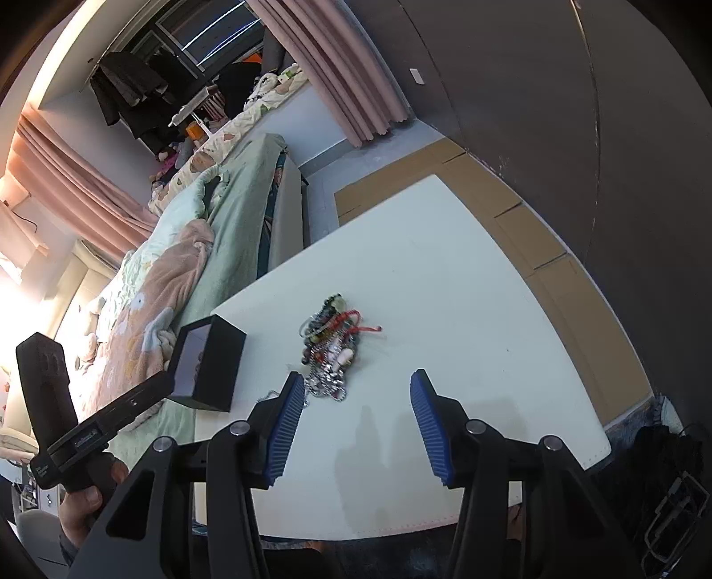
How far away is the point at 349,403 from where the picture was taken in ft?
0.777

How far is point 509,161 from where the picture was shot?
0.721 meters

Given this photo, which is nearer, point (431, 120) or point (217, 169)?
point (217, 169)

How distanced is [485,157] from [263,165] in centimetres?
94.2

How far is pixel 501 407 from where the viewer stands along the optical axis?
0.167m

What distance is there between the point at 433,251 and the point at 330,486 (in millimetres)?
247

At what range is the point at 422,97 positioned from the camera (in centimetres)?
109.5

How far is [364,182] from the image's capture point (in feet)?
4.325

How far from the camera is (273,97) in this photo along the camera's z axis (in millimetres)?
1261

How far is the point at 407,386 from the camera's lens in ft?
0.712

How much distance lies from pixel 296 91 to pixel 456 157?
1052 mm

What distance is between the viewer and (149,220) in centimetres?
161.9

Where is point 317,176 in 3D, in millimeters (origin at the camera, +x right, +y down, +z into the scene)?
(-262, -855, 1671)

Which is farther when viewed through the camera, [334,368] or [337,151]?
[337,151]

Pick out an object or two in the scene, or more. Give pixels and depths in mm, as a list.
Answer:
- box (212, 363): 304 mm

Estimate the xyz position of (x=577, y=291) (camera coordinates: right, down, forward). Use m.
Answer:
(0.577, -0.034, 0.542)

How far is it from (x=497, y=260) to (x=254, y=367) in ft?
0.994

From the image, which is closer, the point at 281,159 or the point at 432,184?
the point at 432,184
